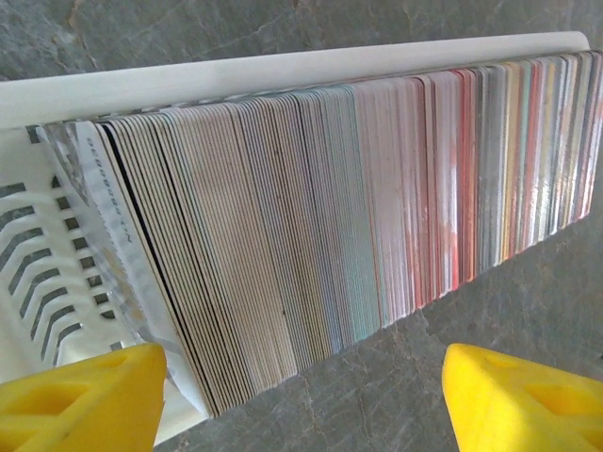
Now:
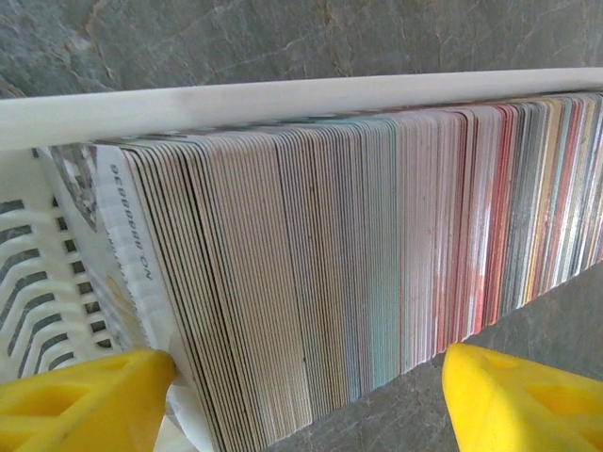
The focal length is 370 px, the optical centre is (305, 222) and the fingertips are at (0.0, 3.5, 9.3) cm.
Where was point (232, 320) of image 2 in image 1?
[210, 274]
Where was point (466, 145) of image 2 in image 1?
[425, 108]
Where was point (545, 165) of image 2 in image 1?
[509, 125]
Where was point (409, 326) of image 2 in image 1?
[385, 281]
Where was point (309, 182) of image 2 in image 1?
[273, 145]
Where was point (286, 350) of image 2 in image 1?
[266, 305]
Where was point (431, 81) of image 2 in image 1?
[393, 51]
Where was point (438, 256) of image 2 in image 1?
[408, 214]
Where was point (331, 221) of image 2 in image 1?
[297, 181]
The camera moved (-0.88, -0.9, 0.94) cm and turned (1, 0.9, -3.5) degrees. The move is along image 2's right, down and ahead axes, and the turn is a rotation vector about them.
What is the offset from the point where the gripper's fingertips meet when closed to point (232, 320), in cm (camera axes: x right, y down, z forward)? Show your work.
Match in image 1: (210, 274)
Lens distortion: small
With the camera's turn undone = (210, 274) rotated by (-1, -0.9, 3.5) degrees = (200, 275)
Disparity in y = 275 − 320 = -45 px
Pixels from centre = 275 − 222 = 53 px
Depth = (focal length × move down − pixels from centre × move ahead) ÷ disparity = (370 × (-0.9) − 53 × 0.94) ÷ (-45) = (-333 − 49.82) ÷ (-45) = -382.82 ÷ (-45) = 8.5 cm
Right of the camera = (x − centre x) × depth ÷ focal length = (232 − 305) × 8.5 ÷ 370 = -1.7 cm
Down from the camera = (y − centre y) × depth ÷ focal length = (320 − 222) × 8.5 ÷ 370 = 2.3 cm
From the fingertips = (right, down, depth) − fingertips = (-1.7, 2.3, 8.5) − (0.0, 3.5, 9.3) = (-1.7, -1.2, -0.8) cm
Between the fingers? maybe
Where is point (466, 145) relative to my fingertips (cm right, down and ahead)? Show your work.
Match in image 1: (425, 108)
Lens distortion: small
With the camera's turn undone = (425, 108) rotated by (-1, -0.9, 3.5) degrees = (424, 123)
Disparity in x = 424 − 466 = -42 px
Pixels from centre = 424 − 305 = 119 px
Depth = (focal length × move right − pixels from centre × move ahead) ÷ disparity = (370 × (-0.88) − 119 × 0.94) ÷ (-42) = (-325.6 − 111.86) ÷ (-42) = -437.46 ÷ (-42) = 10.4 cm
Right of the camera = (x − centre x) × depth ÷ focal length = (466 − 305) × 10.4 ÷ 370 = 4.5 cm
Down from the camera = (y − centre y) × depth ÷ focal length = (145 − 222) × 10.4 ÷ 370 = -2.2 cm
From the fingertips = (right, down, depth) − fingertips = (4.5, -2.2, 10.4) − (0.0, 3.5, 9.3) = (4.5, -5.7, 1.1) cm
Between the fingers? no
